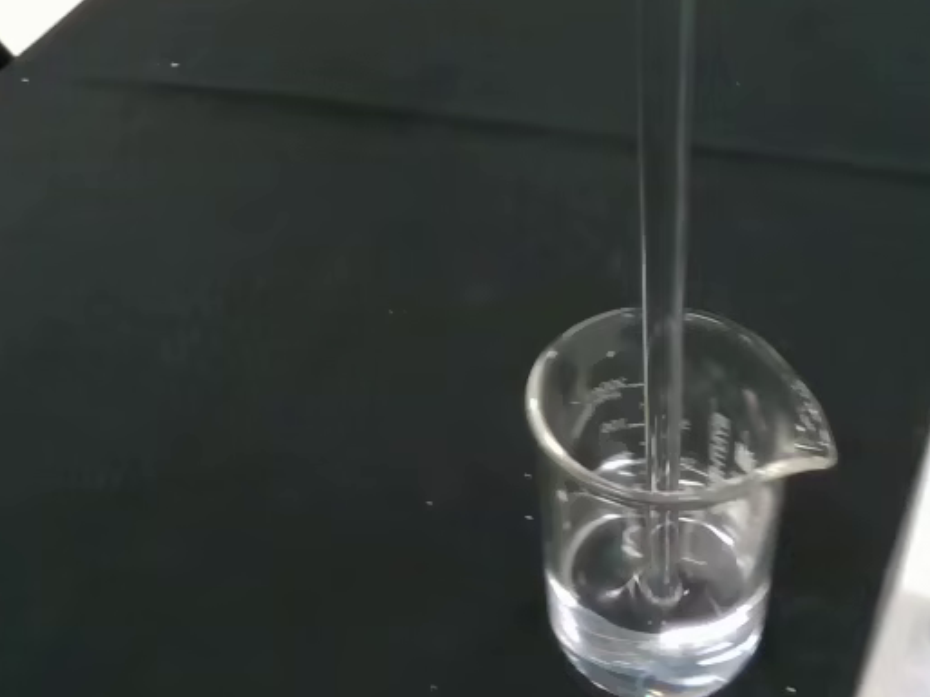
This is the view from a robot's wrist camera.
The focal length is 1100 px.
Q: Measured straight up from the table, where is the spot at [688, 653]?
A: 3 cm
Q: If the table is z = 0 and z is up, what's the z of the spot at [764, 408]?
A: 8 cm
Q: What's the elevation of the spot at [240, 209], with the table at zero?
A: 0 cm
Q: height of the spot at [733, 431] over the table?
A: 6 cm
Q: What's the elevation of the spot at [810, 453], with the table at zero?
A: 9 cm
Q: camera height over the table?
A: 30 cm
